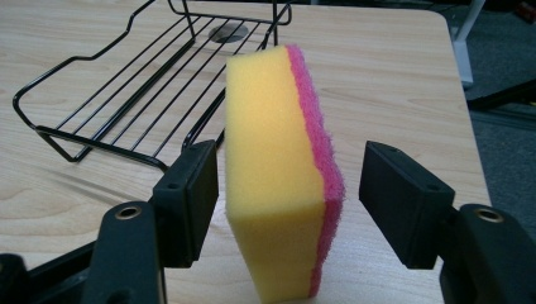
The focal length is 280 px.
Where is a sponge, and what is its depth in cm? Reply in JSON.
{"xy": [283, 177], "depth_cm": 7.0}
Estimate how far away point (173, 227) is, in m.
0.071
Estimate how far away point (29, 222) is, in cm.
19.3
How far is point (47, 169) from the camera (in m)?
0.222
